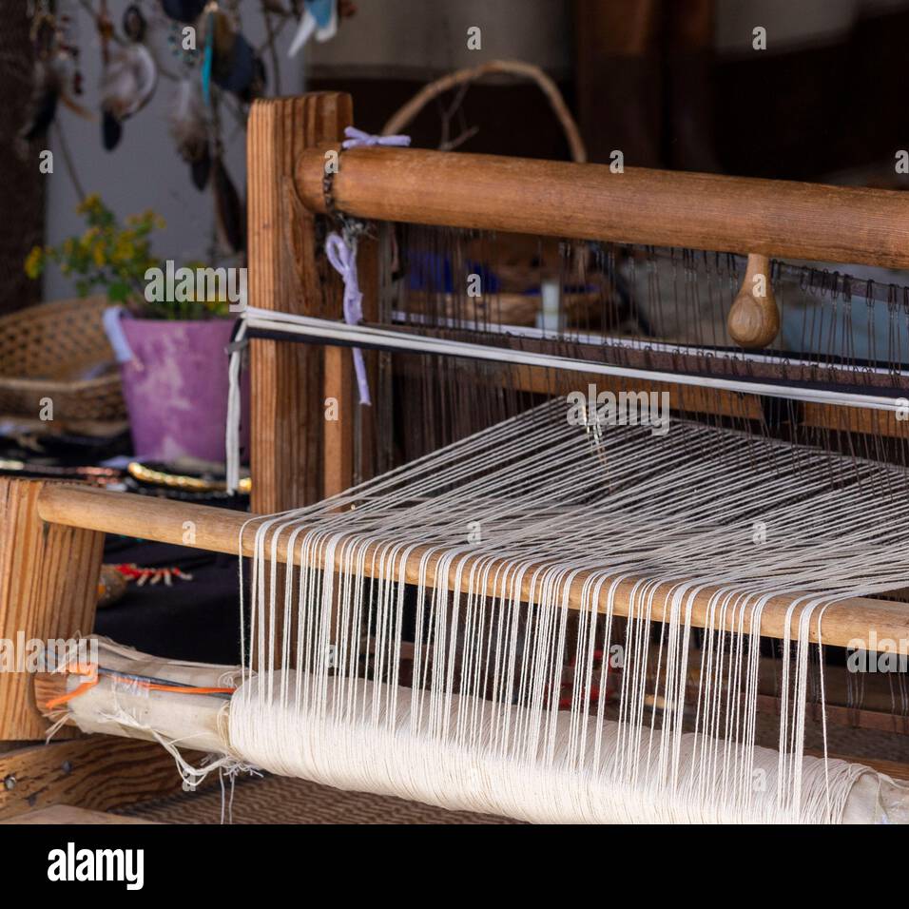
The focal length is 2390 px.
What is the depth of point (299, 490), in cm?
185.4
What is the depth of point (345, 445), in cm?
183.2
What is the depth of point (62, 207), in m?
3.671
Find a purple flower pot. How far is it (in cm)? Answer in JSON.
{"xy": [180, 389], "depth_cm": 250.2}
